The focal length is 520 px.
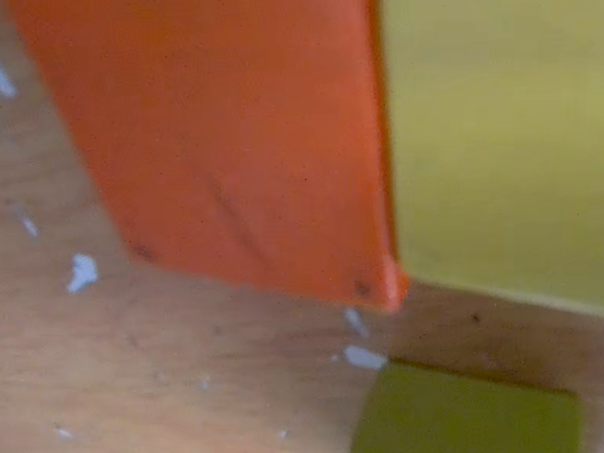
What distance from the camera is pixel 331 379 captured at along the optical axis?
0.085 m

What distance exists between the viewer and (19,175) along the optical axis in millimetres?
84

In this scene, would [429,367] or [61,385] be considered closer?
[429,367]

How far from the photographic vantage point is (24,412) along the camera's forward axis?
0.141m

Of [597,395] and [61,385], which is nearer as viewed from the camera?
[597,395]

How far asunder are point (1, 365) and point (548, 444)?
0.367ft

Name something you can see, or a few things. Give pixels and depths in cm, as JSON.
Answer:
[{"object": "table", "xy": [14, 380], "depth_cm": 13.1}, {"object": "small green block", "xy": [467, 443], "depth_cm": 6.3}]

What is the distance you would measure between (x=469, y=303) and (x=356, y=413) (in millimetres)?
36

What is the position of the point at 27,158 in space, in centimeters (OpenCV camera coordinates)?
(-3.3, -0.8, 8.1)

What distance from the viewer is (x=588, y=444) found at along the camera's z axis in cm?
7.0

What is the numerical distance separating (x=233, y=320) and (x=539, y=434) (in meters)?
0.048

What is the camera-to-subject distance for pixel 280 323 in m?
0.081

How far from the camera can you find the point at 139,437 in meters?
0.127

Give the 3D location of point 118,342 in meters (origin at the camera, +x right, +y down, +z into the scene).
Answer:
(-0.030, 0.019, 0.104)

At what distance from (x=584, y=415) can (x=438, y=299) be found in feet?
0.092

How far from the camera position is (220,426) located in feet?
0.362

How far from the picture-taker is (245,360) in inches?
3.59
